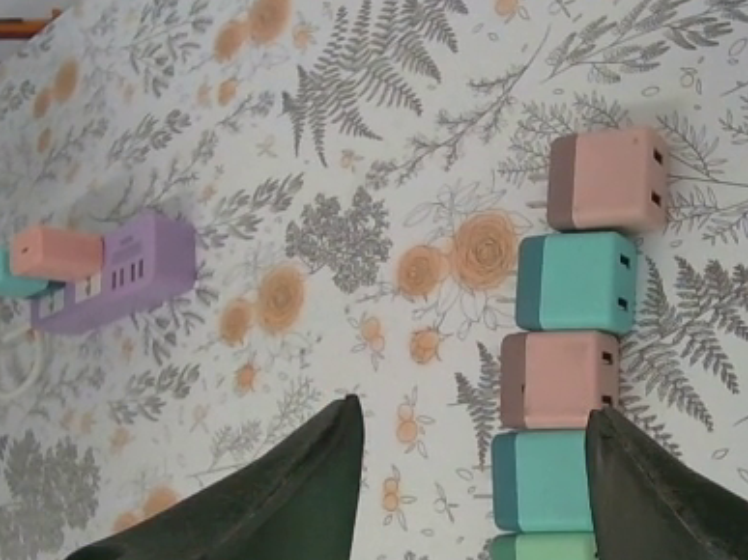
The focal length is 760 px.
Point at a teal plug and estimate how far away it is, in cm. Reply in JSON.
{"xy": [575, 277], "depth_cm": 31.3}
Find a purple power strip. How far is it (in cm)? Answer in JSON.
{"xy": [149, 269], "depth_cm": 48.4}
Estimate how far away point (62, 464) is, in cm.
56.9
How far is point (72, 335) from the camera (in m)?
0.586
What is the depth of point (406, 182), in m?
0.410
